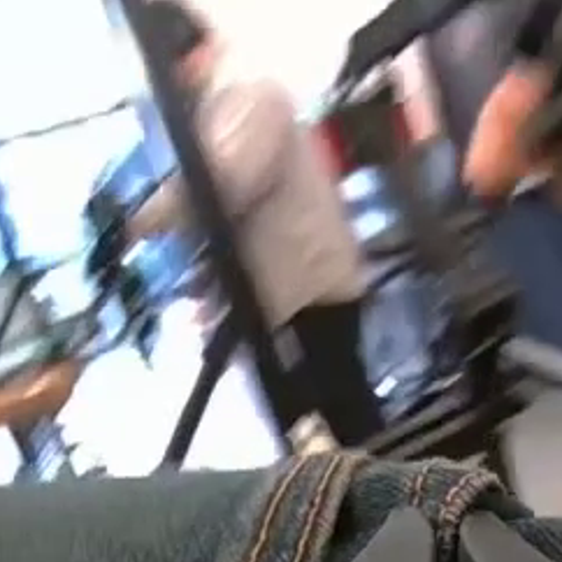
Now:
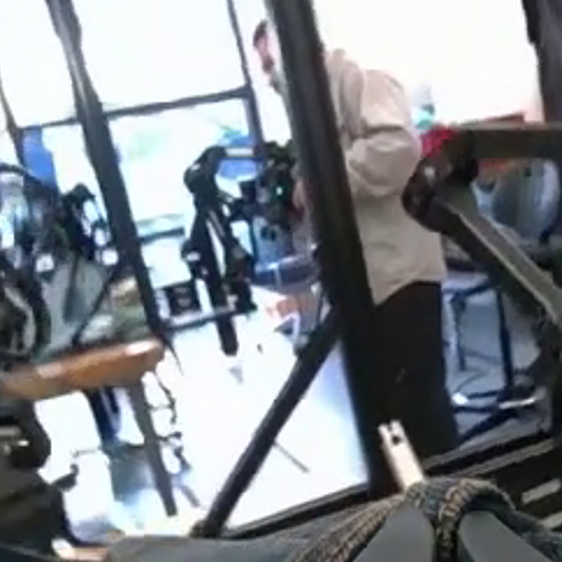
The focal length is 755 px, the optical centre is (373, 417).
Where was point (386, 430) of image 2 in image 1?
[305, 419]
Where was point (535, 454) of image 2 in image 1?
[461, 426]
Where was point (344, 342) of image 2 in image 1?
[250, 340]
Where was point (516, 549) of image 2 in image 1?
on the gripper
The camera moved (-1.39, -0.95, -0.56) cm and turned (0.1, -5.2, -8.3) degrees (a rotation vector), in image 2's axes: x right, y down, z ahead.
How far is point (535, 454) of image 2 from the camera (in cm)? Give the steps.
Same point in image 1: (461, 426)
Lens distortion: small
Corrected for the turn = (461, 426) rotated by (-0.1, 5.2, 8.3) degrees = (529, 445)
Shift in y = 445 - 454 = -9 px, too small to triangulate
Estimated depth ~ 92.0 cm
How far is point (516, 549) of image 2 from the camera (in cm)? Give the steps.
Same point in image 1: it moves with the camera, so can't triangulate
Estimated depth ~ 9.0 cm
